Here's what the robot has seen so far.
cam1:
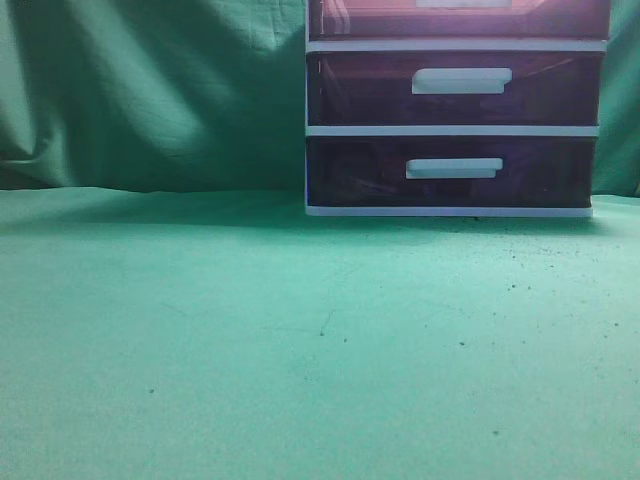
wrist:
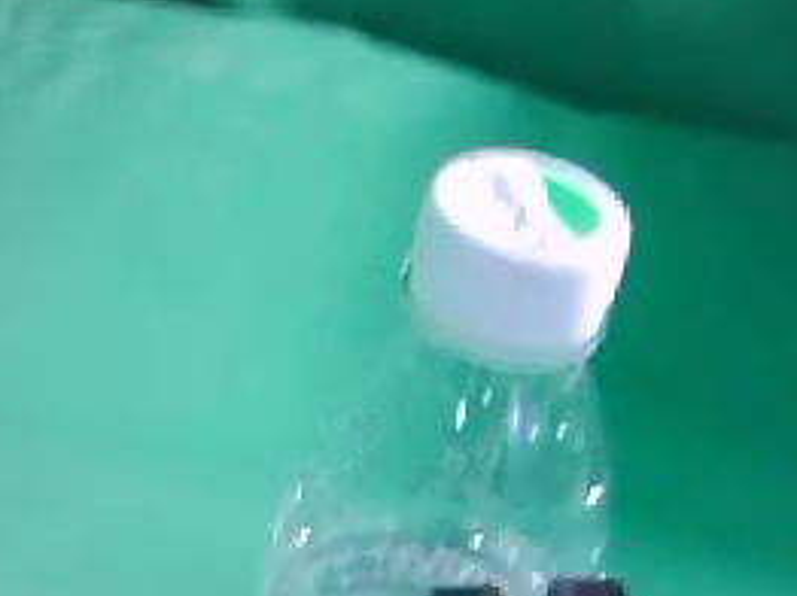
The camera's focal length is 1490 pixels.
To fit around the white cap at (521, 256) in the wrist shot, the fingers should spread 3 centimetres.
